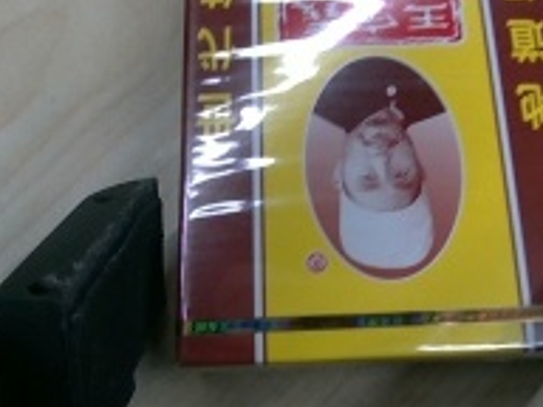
Operator: How far is the spot at x=332, y=142 from me, looking through this camera?
Robot: 8.5 centimeters.
Operator: Please compare the spot at x=83, y=289 and the spot at x=86, y=148 and say which is nearer to the camera.
Robot: The spot at x=83, y=289.
Operator: Say the depth of the spot at x=69, y=264.
Robot: 7.1 centimeters.
Operator: camera to the spot at x=501, y=317 distance pls
Robot: 7.8 centimeters.
Operator: What's the camera depth reading for the spot at x=335, y=114?
Robot: 8.6 centimeters.
